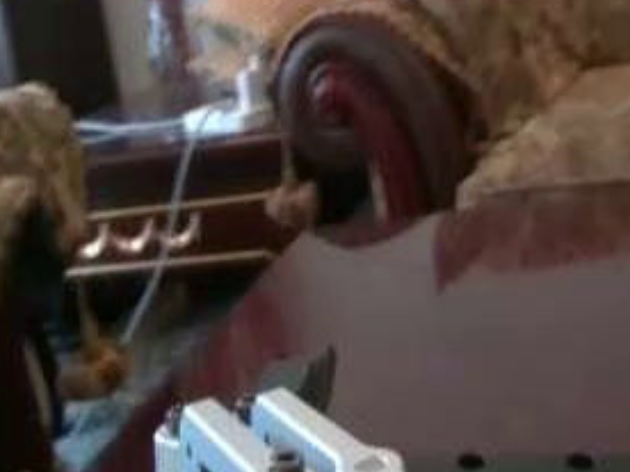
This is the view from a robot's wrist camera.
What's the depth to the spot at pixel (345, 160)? about 136.5 cm
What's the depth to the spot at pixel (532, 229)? about 74.3 cm
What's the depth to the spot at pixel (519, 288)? about 63.4 cm
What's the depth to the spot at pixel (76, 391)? about 118.4 cm
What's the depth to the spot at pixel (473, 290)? about 65.7 cm
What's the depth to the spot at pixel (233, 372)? about 62.1 cm
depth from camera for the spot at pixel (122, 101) about 244.3 cm
